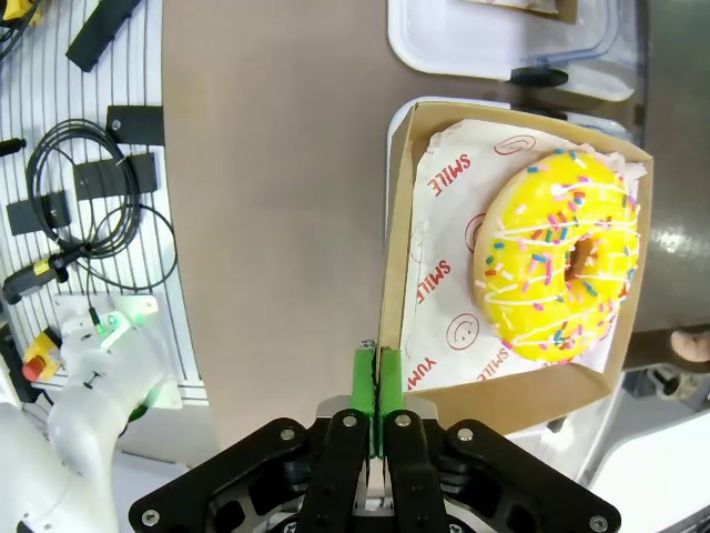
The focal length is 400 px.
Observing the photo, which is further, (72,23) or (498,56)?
(72,23)

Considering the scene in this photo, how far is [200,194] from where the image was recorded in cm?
41.9

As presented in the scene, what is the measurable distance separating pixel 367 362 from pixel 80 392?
1.715 ft

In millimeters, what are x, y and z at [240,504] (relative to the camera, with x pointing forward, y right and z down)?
(88, -29, 58)

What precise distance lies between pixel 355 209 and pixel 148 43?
1.351 feet

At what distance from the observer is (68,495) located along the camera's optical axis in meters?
0.339

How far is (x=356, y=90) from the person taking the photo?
0.386 metres

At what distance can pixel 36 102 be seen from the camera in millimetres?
480

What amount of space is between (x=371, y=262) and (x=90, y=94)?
50.8cm

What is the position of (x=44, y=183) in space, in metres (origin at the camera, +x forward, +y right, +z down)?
(0.529, -0.527, -0.156)

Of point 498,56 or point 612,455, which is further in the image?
point 612,455

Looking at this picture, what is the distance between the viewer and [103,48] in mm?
460

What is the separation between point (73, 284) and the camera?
59.3 centimetres

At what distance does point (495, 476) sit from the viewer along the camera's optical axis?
88mm

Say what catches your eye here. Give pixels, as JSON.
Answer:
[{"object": "brown cardboard tray", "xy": [391, 279]}]

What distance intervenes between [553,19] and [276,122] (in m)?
0.326

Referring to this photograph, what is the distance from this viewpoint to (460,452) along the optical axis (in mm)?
96
